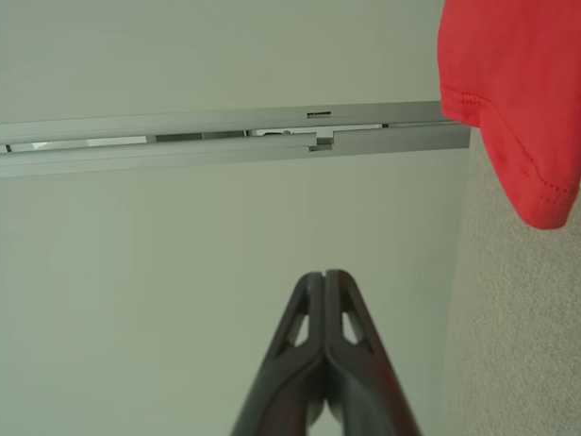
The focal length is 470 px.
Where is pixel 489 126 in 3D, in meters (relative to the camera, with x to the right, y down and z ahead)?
(0.082, -0.038, 0.191)

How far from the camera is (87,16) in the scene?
612 millimetres

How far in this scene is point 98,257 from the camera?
72.8cm

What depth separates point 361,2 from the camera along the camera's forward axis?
604 mm

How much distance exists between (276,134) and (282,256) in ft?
0.615

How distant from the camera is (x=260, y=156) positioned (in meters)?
0.660

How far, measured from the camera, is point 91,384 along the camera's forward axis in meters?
0.827

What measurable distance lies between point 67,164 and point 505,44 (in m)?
0.642

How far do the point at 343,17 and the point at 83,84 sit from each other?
1.176ft

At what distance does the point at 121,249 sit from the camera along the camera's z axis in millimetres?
722

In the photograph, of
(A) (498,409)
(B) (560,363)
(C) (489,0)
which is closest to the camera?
(C) (489,0)

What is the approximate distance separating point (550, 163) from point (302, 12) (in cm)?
53.3

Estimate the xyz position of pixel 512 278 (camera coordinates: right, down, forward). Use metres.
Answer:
(0.130, 0.035, 0.265)

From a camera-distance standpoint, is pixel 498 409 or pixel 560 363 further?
pixel 498 409

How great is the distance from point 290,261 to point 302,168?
0.151m

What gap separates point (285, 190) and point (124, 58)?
0.276 metres

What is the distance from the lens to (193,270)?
732 millimetres

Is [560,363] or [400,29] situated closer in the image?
[560,363]

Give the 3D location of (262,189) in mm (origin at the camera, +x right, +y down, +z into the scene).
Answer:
(-40, -41, 682)

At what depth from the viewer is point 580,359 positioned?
0.655 feet

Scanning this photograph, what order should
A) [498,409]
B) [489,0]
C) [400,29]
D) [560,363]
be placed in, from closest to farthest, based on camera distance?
[489,0] → [560,363] → [498,409] → [400,29]

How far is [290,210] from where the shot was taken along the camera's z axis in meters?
0.694

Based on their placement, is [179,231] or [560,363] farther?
[179,231]
